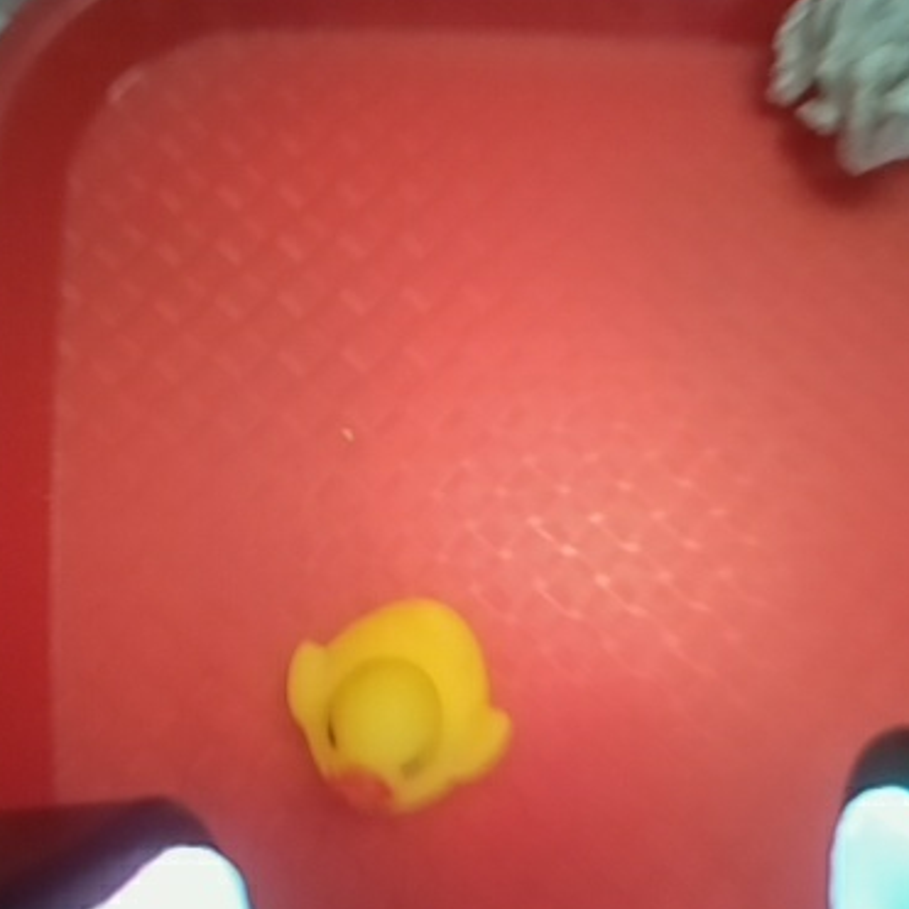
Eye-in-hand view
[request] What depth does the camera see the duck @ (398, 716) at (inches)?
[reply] 4.6 in
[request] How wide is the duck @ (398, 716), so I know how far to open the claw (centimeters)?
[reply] 3.1 cm
